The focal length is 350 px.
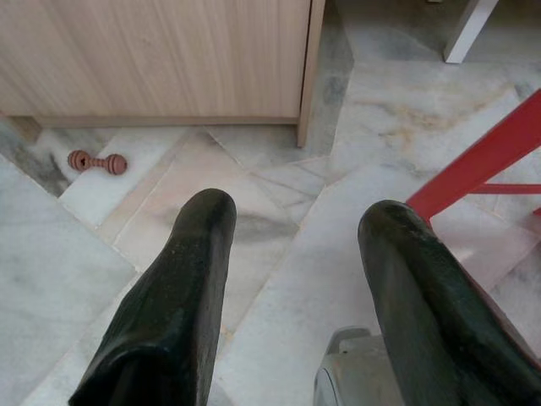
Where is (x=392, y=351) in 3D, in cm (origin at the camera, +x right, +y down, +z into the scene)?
(2.9, 3.6, 8.3)

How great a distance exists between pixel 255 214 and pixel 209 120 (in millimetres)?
201

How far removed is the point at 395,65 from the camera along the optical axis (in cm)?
82.5

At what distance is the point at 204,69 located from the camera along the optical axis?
52.5 centimetres

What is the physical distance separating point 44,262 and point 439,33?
3.363 ft

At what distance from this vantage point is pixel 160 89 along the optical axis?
0.560 metres

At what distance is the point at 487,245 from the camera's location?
600 mm

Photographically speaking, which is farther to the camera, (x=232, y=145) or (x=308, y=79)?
(x=232, y=145)

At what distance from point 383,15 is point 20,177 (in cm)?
93.4

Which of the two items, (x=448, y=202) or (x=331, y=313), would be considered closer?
(x=448, y=202)

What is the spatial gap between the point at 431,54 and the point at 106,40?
73.9 centimetres

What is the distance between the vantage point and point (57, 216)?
0.623m

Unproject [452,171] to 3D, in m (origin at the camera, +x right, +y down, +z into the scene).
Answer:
(0.225, -0.038, 0.429)

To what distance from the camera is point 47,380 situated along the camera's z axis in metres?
0.503

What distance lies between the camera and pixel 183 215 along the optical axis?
0.294ft

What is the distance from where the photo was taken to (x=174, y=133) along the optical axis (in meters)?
0.712

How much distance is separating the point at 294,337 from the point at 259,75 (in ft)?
1.346

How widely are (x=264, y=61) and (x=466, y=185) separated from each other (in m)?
0.325

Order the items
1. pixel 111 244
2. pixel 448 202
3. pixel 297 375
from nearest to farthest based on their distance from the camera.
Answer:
1. pixel 448 202
2. pixel 297 375
3. pixel 111 244

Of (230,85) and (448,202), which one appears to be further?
(230,85)

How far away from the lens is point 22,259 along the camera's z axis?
586 millimetres

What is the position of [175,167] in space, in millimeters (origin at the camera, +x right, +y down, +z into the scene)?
(-191, -66, 673)

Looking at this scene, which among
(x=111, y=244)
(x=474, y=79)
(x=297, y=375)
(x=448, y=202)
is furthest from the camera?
(x=474, y=79)
